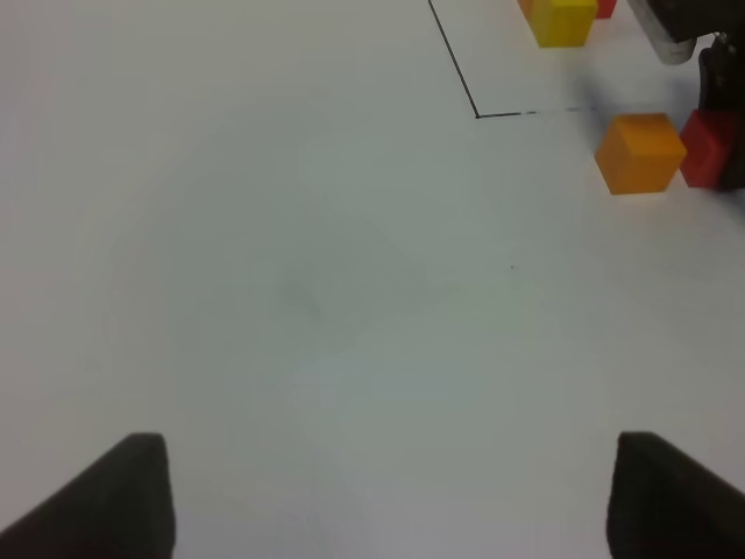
The range from the camera to the orange block at (640,156) is 46.5 cm.
The real-world length of the red block at (710,133) comes to approximately 5.2 cm.
Measured from the camera, the closer of the red block at (710,133) and the yellow block at (560,22) is the red block.
The red block at (710,133) measures 3.0 cm across.
In reality, the orange block at (640,156) is 5.9 cm wide.
